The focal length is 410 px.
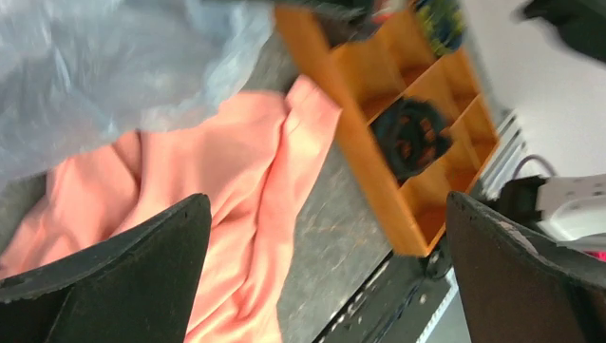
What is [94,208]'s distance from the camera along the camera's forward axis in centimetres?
28.8

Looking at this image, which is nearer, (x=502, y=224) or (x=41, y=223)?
(x=502, y=224)

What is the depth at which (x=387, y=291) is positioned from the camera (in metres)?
0.493

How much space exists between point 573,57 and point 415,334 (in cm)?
51.7

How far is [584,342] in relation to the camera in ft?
0.215

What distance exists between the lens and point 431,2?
0.512m

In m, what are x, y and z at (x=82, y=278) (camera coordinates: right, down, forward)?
(-0.041, 0.020, 0.080)

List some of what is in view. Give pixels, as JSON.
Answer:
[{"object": "blue bag", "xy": [36, 45]}]

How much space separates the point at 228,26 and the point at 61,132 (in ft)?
0.340

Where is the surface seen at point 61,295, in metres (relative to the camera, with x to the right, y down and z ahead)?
(-0.039, 0.020, 0.071)

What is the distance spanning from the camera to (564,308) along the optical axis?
71 mm

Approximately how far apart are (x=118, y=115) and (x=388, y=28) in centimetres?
38.5

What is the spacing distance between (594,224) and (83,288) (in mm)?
485

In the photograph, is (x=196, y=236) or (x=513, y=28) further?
(x=513, y=28)

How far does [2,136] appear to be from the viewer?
221mm

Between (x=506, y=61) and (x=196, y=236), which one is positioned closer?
(x=196, y=236)

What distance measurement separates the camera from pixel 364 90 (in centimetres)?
49.1

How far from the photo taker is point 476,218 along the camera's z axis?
0.375 ft
